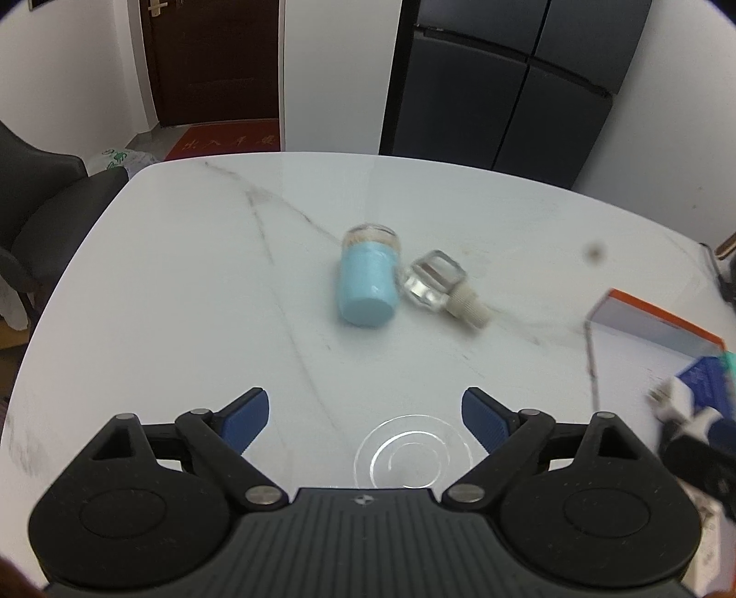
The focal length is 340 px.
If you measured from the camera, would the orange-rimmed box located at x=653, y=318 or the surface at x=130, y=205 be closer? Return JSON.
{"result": "orange-rimmed box located at x=653, y=318"}
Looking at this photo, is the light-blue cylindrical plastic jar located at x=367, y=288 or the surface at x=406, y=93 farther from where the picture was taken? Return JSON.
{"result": "surface at x=406, y=93"}
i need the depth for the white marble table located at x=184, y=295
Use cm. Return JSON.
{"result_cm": 25.7}
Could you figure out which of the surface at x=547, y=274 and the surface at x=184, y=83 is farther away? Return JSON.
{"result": "surface at x=184, y=83"}
